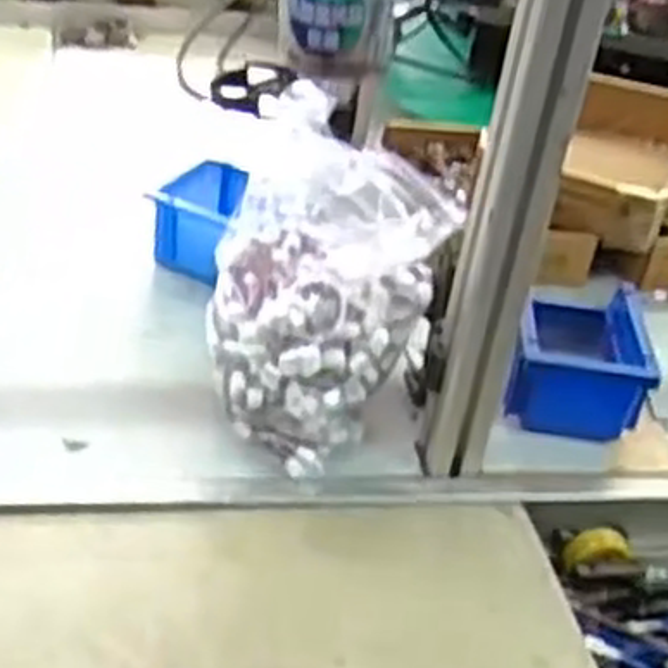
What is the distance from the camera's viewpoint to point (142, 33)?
1.68 m

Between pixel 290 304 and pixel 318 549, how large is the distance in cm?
17.0

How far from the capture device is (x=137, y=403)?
0.90 m

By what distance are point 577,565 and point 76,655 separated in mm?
368

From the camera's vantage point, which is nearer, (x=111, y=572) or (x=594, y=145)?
(x=111, y=572)

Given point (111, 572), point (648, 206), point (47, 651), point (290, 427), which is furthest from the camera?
point (648, 206)

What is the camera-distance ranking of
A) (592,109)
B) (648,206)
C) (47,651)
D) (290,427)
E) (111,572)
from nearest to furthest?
(47,651) < (111,572) < (290,427) < (648,206) < (592,109)

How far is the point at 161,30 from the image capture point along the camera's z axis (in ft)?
5.52

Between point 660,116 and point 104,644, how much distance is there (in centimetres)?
80.5

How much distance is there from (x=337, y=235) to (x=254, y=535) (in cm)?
22.2

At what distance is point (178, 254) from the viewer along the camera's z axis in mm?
1048

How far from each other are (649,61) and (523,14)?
82.5cm

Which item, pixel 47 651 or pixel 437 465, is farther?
pixel 437 465

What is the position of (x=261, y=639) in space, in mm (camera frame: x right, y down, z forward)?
(-45, 190, 748)

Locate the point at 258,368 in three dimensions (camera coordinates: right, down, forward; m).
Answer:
(-0.053, 0.024, 0.839)

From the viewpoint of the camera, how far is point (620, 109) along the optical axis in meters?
1.25

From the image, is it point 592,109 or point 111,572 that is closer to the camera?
point 111,572

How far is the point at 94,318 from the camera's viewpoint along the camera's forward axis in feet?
3.34

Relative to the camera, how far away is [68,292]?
1.03m

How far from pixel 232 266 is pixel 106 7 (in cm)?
98.3

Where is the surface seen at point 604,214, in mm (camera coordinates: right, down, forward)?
(238, -105, 1088)

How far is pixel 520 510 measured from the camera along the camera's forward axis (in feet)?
2.85

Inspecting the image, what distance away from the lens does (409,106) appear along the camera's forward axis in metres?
1.54
